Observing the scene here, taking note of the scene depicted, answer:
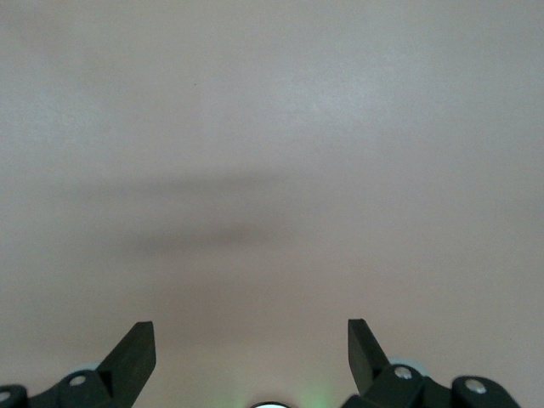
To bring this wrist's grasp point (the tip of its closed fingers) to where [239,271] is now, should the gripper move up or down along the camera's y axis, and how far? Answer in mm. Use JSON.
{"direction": "down", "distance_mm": 70}

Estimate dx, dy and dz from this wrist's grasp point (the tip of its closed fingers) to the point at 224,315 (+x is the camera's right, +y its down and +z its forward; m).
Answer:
(-0.088, 0.162, 0.496)

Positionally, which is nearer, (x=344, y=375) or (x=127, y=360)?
(x=127, y=360)

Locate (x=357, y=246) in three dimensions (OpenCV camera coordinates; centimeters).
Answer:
(16.1, 8.0, 63.4)

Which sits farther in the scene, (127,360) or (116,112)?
(116,112)

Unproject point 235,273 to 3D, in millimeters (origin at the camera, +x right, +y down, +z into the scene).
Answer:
(-75, 133, 646)

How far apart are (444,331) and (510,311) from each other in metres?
0.134

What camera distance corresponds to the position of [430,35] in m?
0.556

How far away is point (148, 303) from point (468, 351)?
0.661 metres

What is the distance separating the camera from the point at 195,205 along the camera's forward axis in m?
0.628

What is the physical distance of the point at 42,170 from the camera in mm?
617

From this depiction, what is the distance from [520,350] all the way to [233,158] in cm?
69.5

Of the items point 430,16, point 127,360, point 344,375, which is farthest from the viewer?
point 344,375

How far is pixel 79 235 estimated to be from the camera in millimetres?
638

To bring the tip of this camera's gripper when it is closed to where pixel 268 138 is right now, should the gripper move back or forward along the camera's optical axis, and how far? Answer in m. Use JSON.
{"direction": "forward", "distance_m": 0.437}

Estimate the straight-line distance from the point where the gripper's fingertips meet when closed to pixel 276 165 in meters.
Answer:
0.466

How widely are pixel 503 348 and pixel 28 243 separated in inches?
38.50

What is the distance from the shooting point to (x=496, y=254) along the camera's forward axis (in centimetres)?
62.7

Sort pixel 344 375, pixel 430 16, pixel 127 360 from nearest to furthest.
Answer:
pixel 127 360
pixel 430 16
pixel 344 375

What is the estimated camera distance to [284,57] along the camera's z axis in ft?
1.872

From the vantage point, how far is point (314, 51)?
0.567 meters

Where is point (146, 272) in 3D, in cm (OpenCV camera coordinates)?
(-25.2, 13.3, 64.8)

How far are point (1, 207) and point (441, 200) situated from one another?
842 millimetres

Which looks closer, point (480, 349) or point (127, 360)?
point (127, 360)

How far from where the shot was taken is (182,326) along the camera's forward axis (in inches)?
26.18

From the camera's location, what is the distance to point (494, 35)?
0.553m

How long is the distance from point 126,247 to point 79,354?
0.854ft
